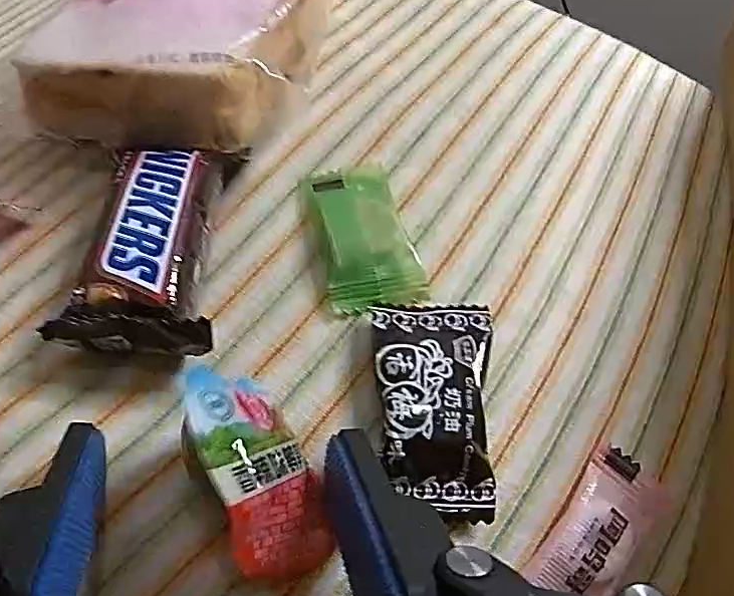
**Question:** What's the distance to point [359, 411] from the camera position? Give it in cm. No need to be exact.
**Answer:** 14 centimeters

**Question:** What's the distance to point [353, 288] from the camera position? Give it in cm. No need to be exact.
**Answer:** 15 centimeters

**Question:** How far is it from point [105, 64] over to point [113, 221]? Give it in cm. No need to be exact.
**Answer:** 5 centimeters

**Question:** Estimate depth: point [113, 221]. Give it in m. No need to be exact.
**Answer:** 0.14 meters

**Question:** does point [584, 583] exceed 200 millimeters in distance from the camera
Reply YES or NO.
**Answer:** NO

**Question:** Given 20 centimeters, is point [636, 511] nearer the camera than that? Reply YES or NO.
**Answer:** YES

